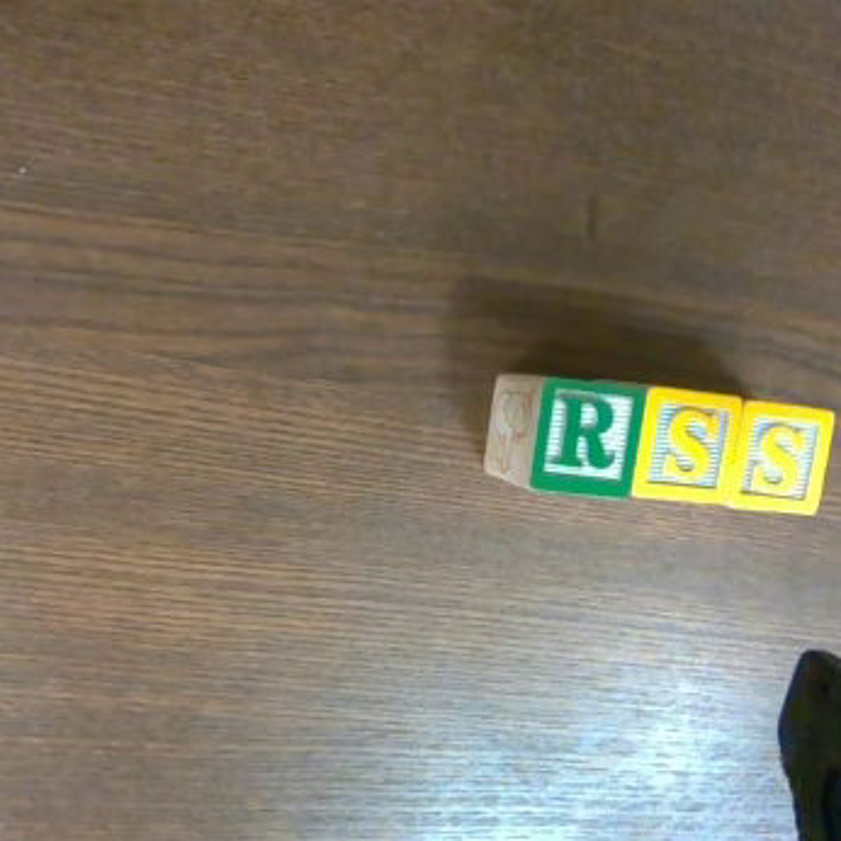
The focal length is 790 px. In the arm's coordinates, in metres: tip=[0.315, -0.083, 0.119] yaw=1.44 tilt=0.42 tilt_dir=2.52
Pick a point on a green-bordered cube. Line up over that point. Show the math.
Green-bordered cube: at (565, 433)
Where the gripper would land: (249, 516)
Error right in the image ≈ 0.079 m
Error up in the image ≈ 0.026 m
Image right, in the arm's axes = (cos(yaw), sin(yaw)) = (cos(1.44), sin(1.44)) = (0.130, 0.991)
Image up, in the arm's axes = (-sin(yaw), cos(yaw)) = (-0.991, 0.130)
Move = error right × image right + error up × image up = 0.079 × (0.130, 0.991) + 0.026 × (-0.991, 0.130) = (-0.015, 0.082) m
Target = tip + move = (0.315, -0.083) + (-0.015, 0.082) = (0.300, -0.001) m
Length of the move = √((-0.015)² + 0.082²) = 0.083 m
Lined up already (within 0.02 m)? 0.083 ≥ 0.02, so no
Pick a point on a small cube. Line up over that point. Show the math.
Small cube: at (786, 433)
Where the gripper would land: (249, 516)
Error right in the image ≈ 0.147 m
Error up in the image ≈ 0.024 m
Image right, in the arm's axes = (cos(yaw), sin(yaw)) = (cos(1.44), sin(1.44)) = (0.130, 0.991)
Image up, in the arm's axes = (-sin(yaw), cos(yaw)) = (-0.991, 0.130)
Move = error right × image right + error up × image up = 0.147 × (0.130, 0.991) + 0.024 × (-0.991, 0.130) = (-0.005, 0.149) m
Target = tip + move = (0.315, -0.083) + (-0.005, 0.149) = (0.310, 0.066) m
Length of the move = √((-0.005)² + 0.149²) = 0.149 m
Lined up already (within 0.02 m)? 0.149 ≥ 0.02, so no
